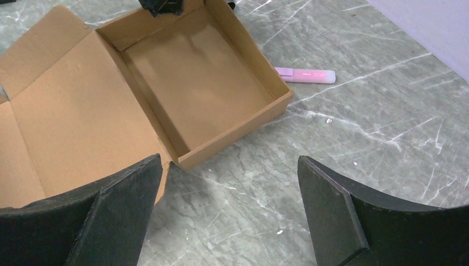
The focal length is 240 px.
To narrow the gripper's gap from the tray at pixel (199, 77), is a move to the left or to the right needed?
left
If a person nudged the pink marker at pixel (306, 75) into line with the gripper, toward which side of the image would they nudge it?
left
